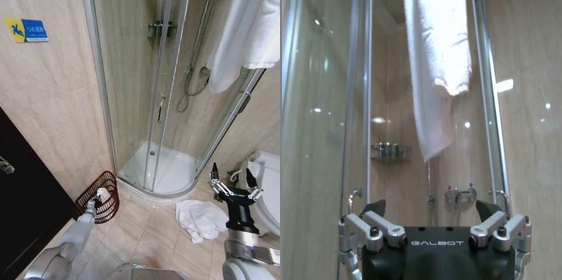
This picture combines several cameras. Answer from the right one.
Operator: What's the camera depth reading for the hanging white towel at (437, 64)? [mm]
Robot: 525 millimetres
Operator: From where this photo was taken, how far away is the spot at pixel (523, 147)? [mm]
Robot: 1120 millimetres
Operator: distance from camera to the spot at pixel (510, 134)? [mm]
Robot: 1164 millimetres
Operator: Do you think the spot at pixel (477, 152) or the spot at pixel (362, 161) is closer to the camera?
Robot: the spot at pixel (362, 161)
